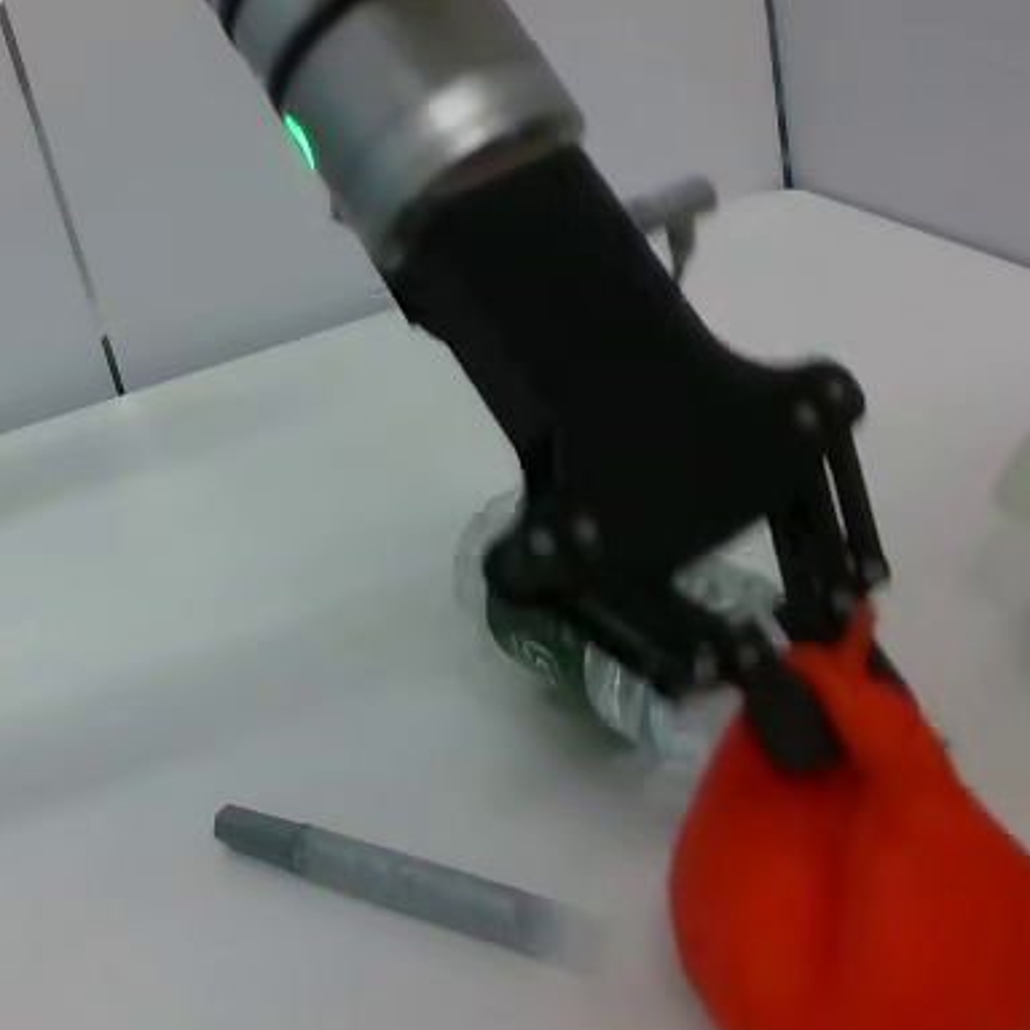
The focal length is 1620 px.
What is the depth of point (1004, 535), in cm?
56.1
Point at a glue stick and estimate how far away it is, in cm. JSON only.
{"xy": [392, 878], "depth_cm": 45.9}
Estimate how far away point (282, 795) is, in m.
0.52
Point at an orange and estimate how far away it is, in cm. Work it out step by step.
Pixel: (873, 910)
Edge pixels: (696, 990), (977, 803)
Apparent size = √((977 − 696)² + (990 − 803)²) = 338 px
True size ≈ 7.4 cm
Depth = focal length × true size / apparent size = 1620 × 7.4 / 338 = 35.5 cm
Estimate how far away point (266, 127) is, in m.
0.87
